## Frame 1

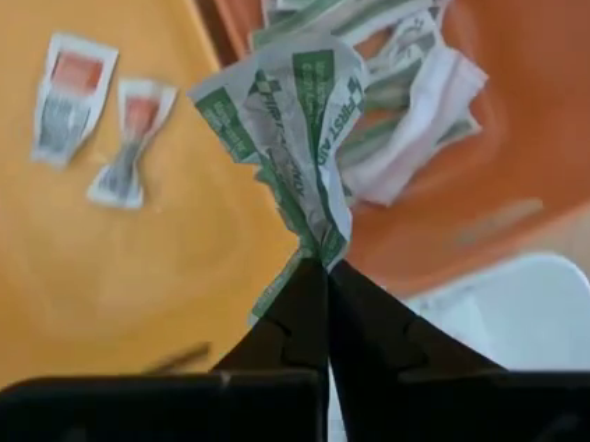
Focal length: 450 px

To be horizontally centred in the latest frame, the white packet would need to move right.
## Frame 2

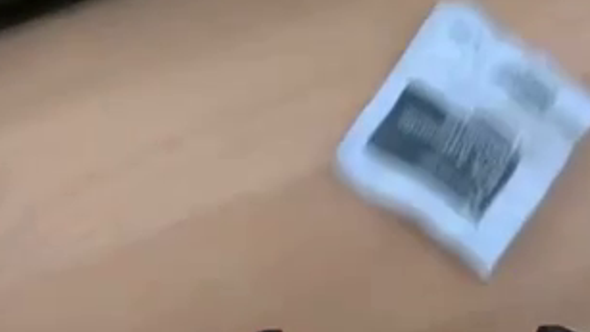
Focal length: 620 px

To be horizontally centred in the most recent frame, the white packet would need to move left.
